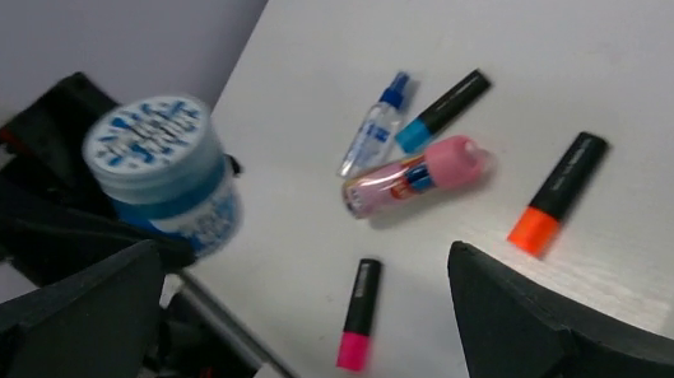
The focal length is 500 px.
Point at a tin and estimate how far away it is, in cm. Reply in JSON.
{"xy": [164, 175], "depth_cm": 23.2}
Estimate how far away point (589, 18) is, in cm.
42.8
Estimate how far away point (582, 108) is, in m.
0.405
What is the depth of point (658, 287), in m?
0.330
